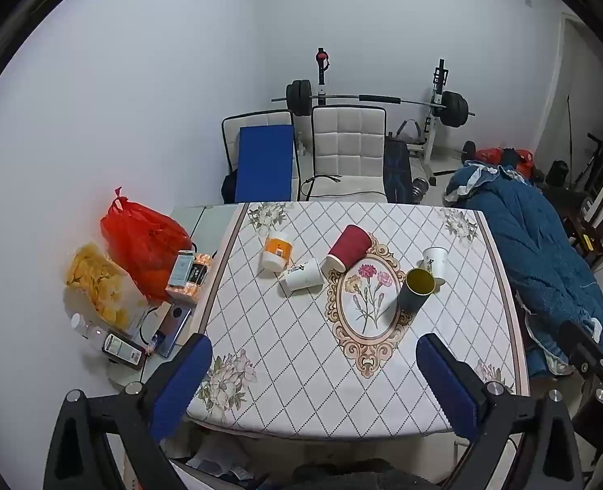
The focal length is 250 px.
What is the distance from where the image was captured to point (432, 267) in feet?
1.876

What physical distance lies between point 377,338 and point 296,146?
1.181 metres

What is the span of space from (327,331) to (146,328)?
51.6cm

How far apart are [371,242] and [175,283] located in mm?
538

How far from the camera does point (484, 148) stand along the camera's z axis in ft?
6.732

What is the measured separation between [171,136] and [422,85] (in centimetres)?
205.8

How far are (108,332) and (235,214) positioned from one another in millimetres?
558

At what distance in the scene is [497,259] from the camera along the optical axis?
0.615 metres

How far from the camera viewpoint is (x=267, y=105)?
6.423 feet

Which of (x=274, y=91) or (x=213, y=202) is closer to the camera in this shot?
(x=213, y=202)

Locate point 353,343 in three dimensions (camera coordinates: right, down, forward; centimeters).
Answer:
(11.8, 22.1, 52.7)

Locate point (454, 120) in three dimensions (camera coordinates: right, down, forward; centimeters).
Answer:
(123.8, -105.4, 160.5)

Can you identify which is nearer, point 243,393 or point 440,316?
point 243,393

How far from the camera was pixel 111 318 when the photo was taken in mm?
499

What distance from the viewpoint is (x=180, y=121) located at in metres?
0.865

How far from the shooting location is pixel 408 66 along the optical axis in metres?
1.606

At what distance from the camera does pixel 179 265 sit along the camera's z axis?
2.088 ft

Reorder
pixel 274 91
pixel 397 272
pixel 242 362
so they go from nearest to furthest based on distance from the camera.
pixel 242 362, pixel 397 272, pixel 274 91

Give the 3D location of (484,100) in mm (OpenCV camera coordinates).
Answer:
(1724, -1443, 1629)

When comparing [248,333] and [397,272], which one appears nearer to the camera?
[248,333]

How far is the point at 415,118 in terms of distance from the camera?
78.62 inches

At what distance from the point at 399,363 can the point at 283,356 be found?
264 mm

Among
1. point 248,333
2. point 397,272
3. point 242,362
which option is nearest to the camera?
point 242,362
